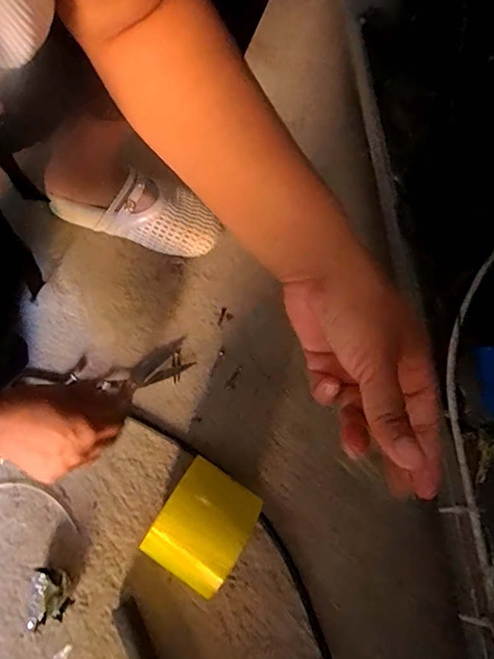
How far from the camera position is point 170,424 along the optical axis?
576 mm

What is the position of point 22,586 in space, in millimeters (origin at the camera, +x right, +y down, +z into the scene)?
(-235, 268, 485)

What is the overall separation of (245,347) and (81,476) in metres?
0.253

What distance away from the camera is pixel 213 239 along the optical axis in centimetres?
63.0

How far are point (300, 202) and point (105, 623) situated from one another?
46.4 centimetres

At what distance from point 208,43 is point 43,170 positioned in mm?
362

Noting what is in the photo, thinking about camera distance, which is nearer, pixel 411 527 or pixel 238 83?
pixel 238 83

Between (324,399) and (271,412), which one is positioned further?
(271,412)

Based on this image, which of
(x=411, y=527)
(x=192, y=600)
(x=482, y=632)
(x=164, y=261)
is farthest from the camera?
(x=164, y=261)

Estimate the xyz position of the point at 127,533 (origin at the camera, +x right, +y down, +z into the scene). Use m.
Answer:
(-0.134, 0.223, 0.524)

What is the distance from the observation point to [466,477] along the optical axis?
479 mm

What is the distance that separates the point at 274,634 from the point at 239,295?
1.274 ft

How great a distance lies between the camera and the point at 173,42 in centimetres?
28.1

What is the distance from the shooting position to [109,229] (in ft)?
2.049

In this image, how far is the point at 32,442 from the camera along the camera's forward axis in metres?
0.401

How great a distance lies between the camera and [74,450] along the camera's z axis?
0.412m

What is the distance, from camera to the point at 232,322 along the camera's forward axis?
640 mm

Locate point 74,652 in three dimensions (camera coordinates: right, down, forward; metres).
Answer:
(-0.175, 0.323, 0.474)

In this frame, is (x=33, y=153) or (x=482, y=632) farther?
(x=33, y=153)

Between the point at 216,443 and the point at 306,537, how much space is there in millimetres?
139

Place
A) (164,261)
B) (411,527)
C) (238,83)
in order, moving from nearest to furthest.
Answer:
(238,83) → (411,527) → (164,261)

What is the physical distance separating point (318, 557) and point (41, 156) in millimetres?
561

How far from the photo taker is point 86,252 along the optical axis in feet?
2.073
